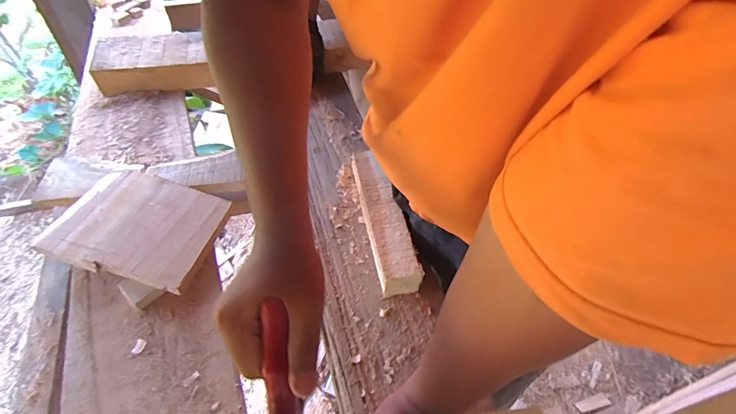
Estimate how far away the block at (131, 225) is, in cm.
49.3
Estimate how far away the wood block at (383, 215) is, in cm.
54.5
